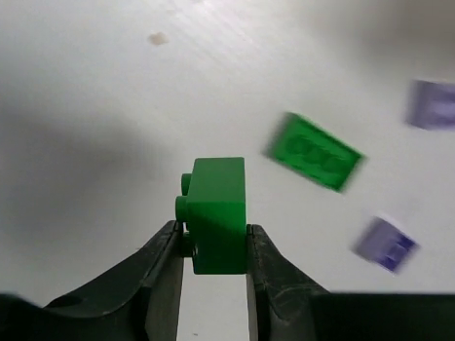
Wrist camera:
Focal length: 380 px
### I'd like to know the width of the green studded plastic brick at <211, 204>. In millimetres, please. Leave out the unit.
23

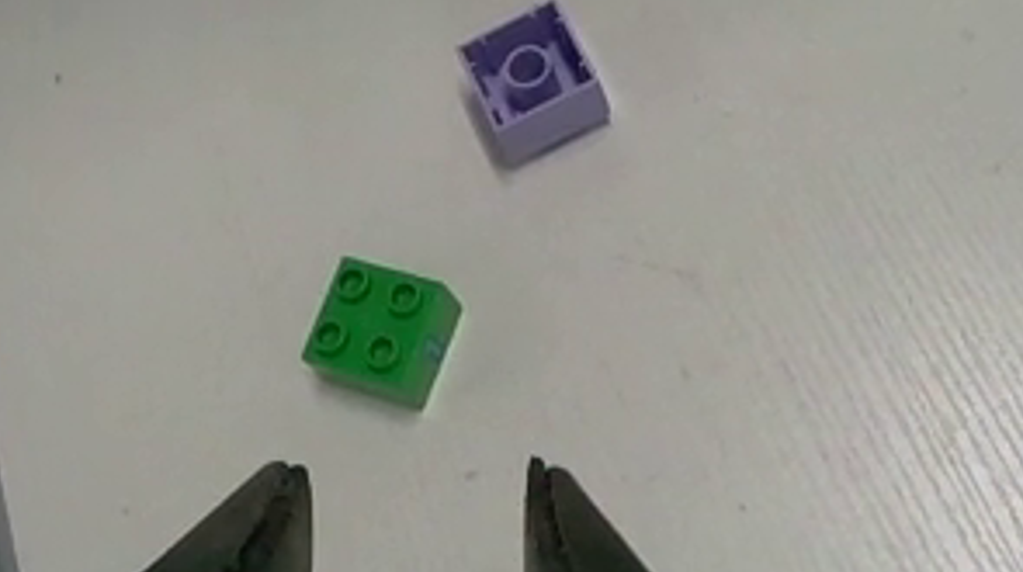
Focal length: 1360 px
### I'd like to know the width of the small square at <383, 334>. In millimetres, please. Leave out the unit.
36

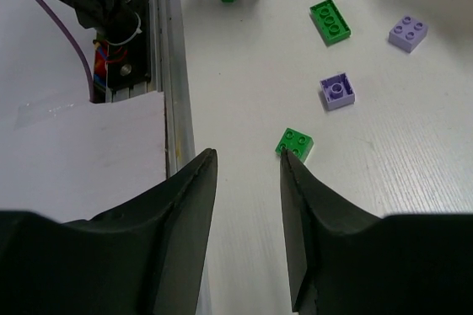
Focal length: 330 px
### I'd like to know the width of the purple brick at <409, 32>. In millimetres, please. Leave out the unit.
34

